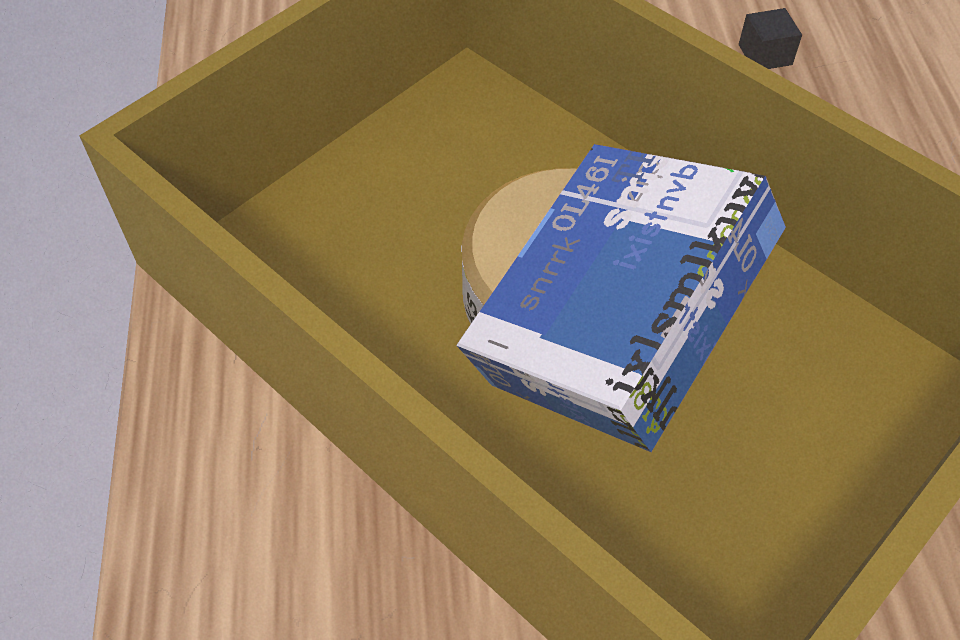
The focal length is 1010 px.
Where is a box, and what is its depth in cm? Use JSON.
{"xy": [625, 289], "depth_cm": 31.7}
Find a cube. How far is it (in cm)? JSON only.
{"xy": [770, 38], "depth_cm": 47.9}
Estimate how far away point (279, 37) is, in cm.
40.0
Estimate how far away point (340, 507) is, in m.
0.364
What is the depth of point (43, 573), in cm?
104.8
